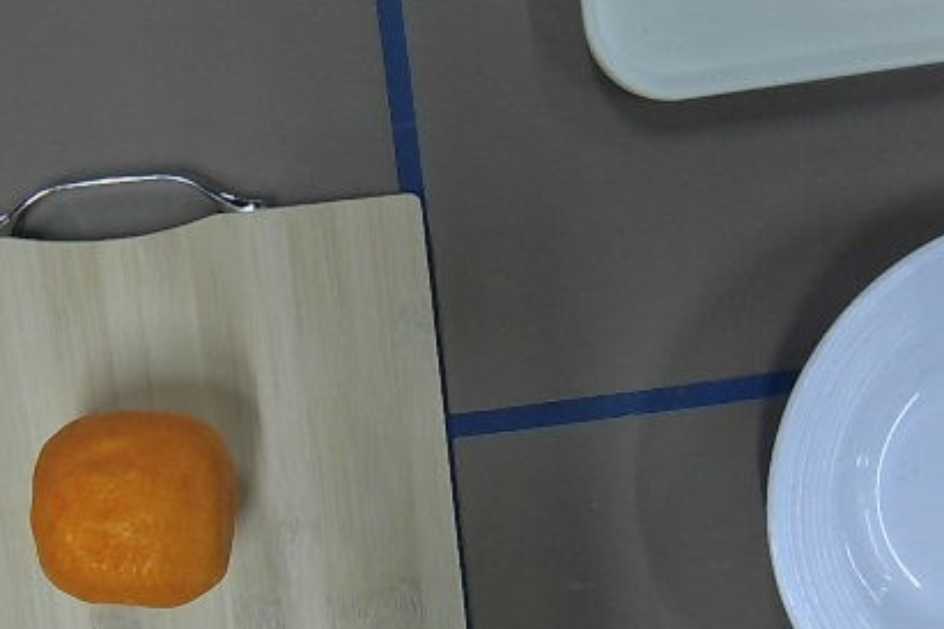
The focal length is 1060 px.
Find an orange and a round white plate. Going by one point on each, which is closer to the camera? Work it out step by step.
Orange: at (132, 487), depth ≈ 35.9 cm
Round white plate: at (933, 457), depth ≈ 44.1 cm
Depths: 35.9 < 44.1
Closer to the camera: orange
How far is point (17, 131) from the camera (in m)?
0.419
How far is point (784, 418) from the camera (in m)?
0.414
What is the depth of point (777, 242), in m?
0.434
